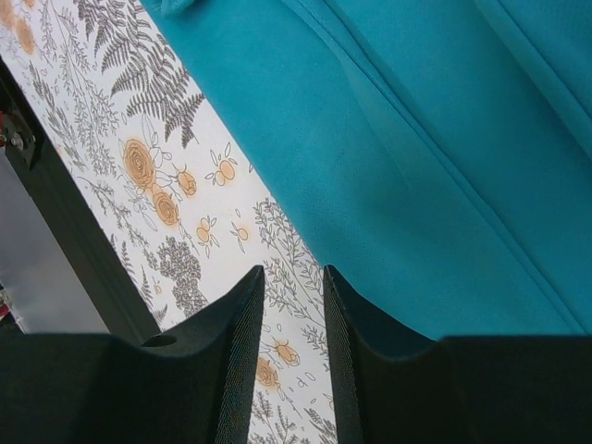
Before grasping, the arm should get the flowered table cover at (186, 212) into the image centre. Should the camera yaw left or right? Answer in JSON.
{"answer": "left"}
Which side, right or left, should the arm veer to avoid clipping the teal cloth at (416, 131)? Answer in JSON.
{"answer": "left"}
